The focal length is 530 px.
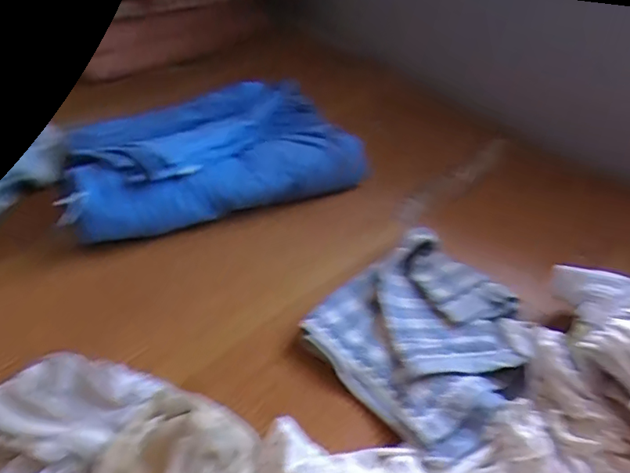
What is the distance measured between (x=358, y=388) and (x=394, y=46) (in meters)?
0.664

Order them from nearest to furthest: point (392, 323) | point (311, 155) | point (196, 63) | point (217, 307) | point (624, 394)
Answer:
point (624, 394), point (392, 323), point (217, 307), point (311, 155), point (196, 63)

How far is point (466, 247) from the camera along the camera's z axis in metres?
1.009

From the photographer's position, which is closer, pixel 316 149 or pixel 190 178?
pixel 190 178

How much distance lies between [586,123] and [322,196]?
41.9cm

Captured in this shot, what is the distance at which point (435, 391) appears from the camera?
596 millimetres

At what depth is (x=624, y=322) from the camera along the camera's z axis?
59.8 centimetres

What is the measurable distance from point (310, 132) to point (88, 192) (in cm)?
40.8

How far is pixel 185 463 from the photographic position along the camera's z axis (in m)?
0.471

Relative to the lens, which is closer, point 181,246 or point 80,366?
point 80,366

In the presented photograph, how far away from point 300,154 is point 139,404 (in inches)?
19.73

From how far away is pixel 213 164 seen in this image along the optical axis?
2.748ft

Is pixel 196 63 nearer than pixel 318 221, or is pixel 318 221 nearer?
pixel 318 221

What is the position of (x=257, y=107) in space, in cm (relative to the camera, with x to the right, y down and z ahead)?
(-10.6, -23.8, 98.7)

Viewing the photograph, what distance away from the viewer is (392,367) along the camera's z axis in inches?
25.01

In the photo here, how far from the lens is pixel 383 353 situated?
0.649 metres

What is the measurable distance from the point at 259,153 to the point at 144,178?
0.708ft

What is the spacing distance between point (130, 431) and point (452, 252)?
27.30 inches

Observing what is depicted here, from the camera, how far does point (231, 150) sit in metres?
0.879

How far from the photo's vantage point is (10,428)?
0.545 meters

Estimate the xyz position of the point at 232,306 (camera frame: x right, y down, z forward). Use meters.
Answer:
(-0.119, 0.101, 0.768)

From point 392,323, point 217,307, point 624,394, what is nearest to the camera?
point 624,394

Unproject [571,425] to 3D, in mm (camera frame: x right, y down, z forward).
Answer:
(271, 199, 562)
